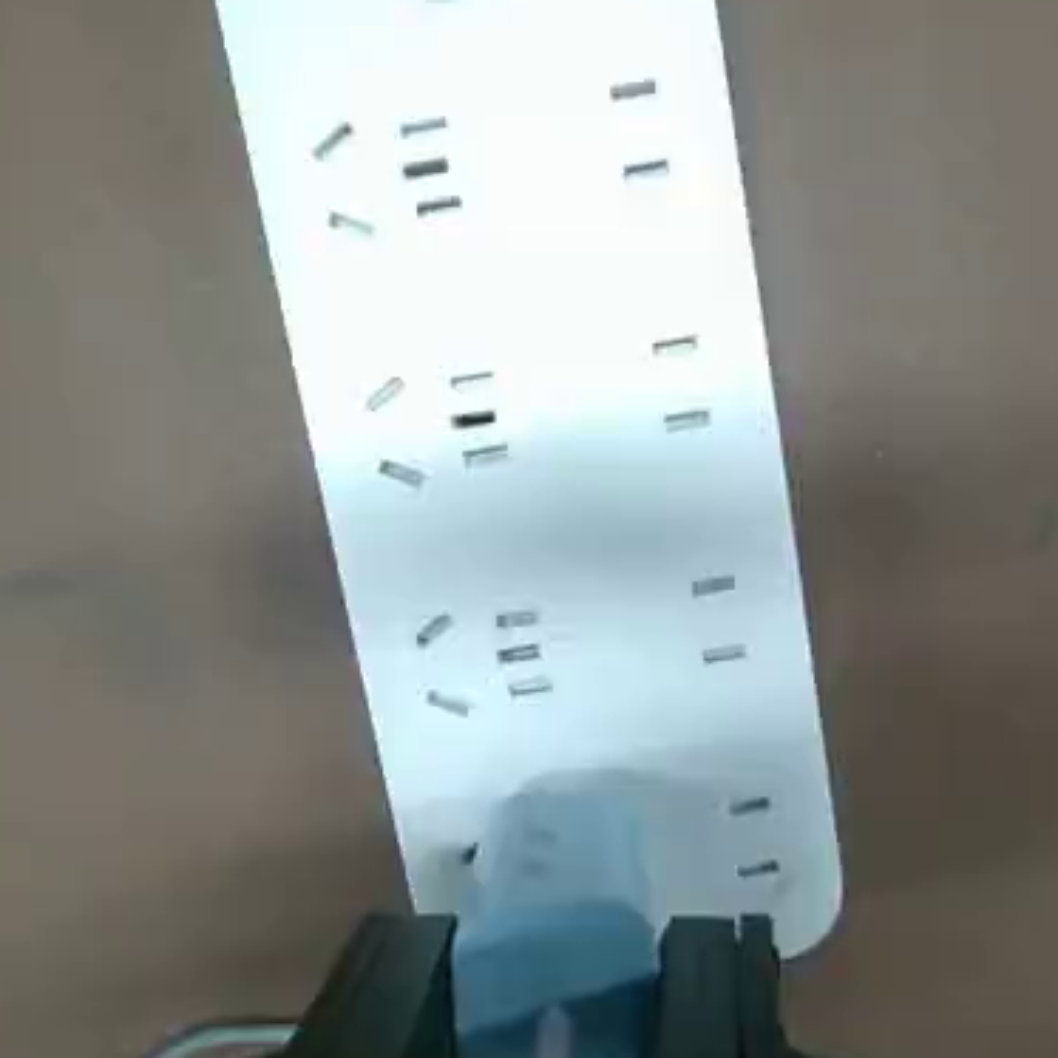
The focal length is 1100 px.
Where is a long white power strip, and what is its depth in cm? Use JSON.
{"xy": [492, 126], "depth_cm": 18.1}
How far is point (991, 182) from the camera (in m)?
0.205
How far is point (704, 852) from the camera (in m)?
0.203
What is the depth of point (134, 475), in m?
0.212
